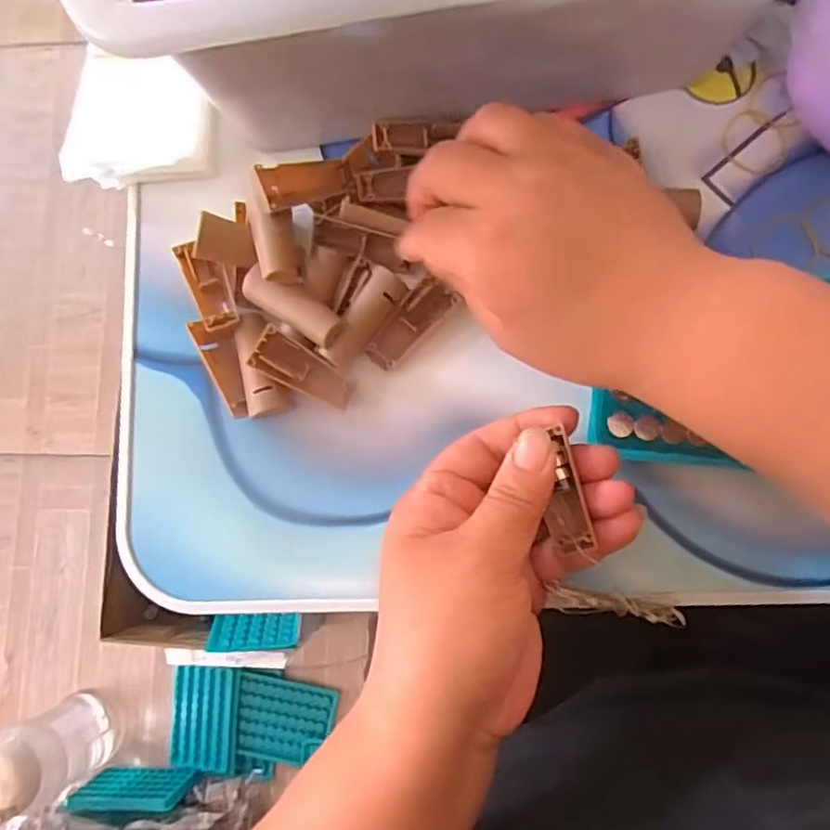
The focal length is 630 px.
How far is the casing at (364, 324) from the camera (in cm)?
29.0
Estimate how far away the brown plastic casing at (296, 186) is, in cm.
29.6
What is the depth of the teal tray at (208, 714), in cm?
79.5
